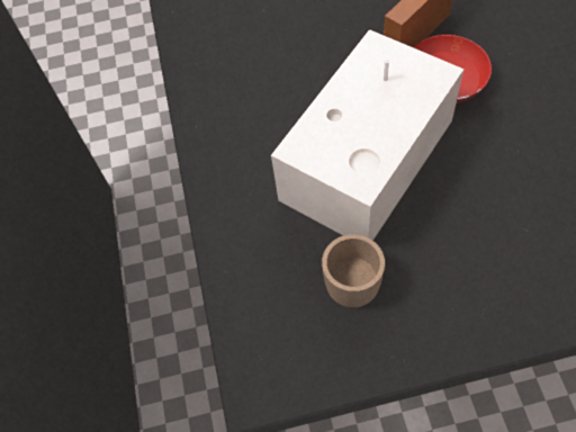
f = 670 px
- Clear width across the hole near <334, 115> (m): 0.015
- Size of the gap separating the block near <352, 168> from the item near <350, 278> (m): 0.011
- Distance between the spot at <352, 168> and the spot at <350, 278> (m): 0.100
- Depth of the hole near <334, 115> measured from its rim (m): 0.008
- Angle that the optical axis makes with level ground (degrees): 61
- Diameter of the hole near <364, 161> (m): 0.027
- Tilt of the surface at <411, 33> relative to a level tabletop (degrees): 90
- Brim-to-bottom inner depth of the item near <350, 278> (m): 0.035
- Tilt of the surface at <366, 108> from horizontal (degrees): 0
